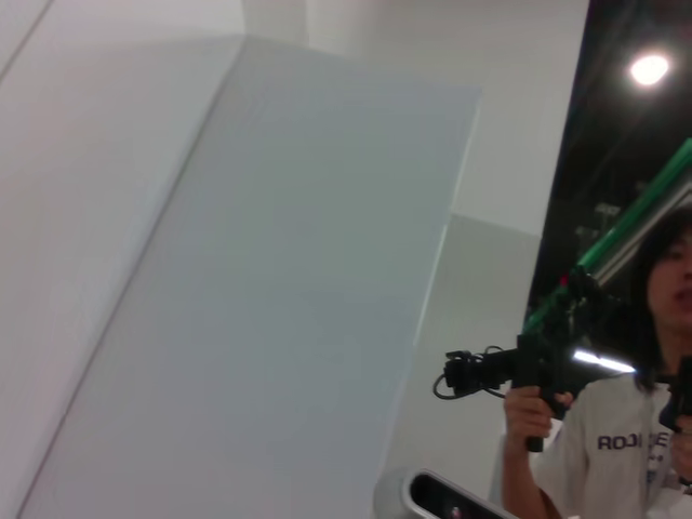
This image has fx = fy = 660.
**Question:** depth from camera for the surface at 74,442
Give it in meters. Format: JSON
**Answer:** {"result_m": 0.810}

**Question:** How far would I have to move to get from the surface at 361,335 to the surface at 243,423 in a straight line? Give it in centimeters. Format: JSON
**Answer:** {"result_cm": 18.6}

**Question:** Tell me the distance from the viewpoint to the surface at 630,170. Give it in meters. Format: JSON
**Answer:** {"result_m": 4.598}

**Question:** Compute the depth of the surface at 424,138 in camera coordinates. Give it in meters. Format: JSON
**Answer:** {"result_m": 0.984}

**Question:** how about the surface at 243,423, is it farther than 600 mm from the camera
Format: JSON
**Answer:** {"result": true}

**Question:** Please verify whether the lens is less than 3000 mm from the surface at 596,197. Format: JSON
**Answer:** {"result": false}

